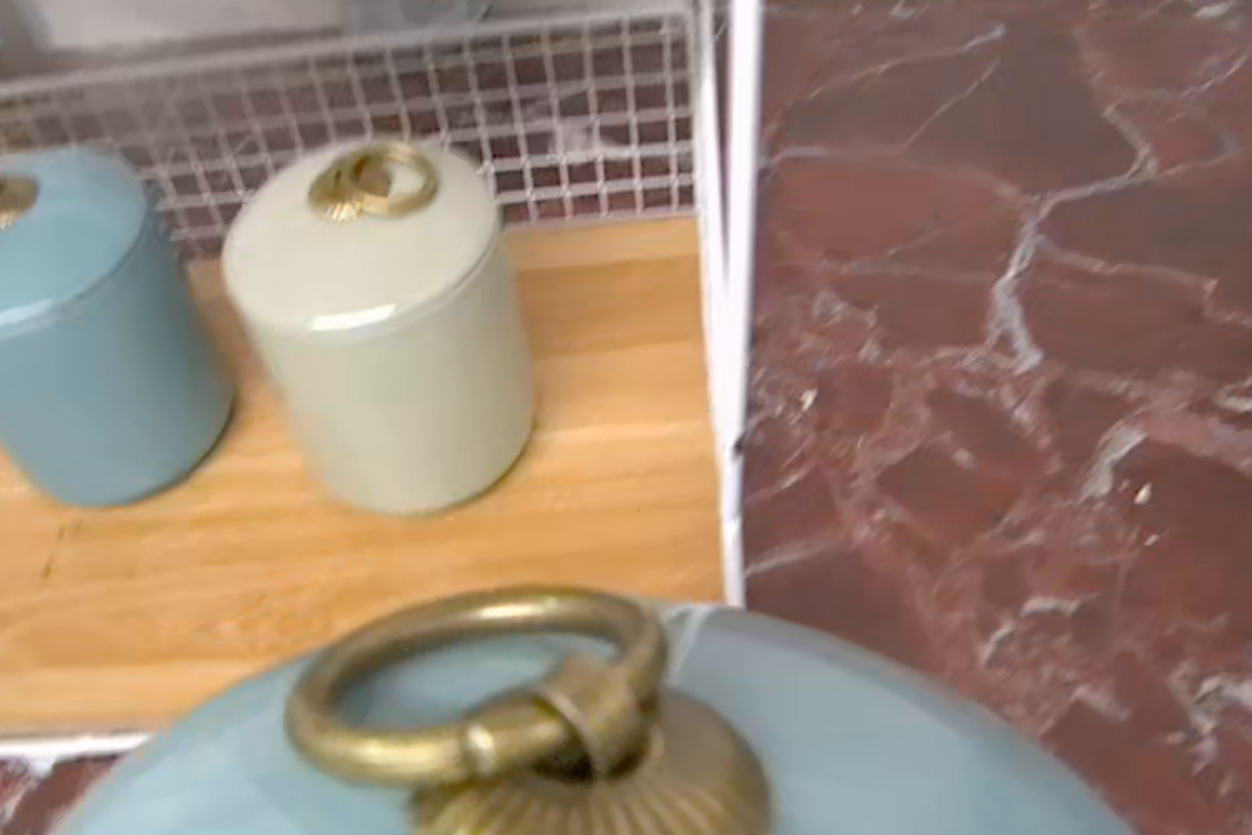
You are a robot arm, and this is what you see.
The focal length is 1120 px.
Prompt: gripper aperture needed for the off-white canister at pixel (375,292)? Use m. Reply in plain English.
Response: The off-white canister at pixel (375,292) has a width of 0.070 metres.

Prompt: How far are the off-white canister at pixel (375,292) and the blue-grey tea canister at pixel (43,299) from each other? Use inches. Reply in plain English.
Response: Between the off-white canister at pixel (375,292) and the blue-grey tea canister at pixel (43,299), the distance is 3.8 inches.

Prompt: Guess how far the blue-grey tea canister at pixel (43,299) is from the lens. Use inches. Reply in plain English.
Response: The depth of the blue-grey tea canister at pixel (43,299) is 11.9 inches.

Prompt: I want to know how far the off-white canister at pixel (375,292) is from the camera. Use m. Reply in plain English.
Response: The camera sees the off-white canister at pixel (375,292) at a depth of 0.279 metres.

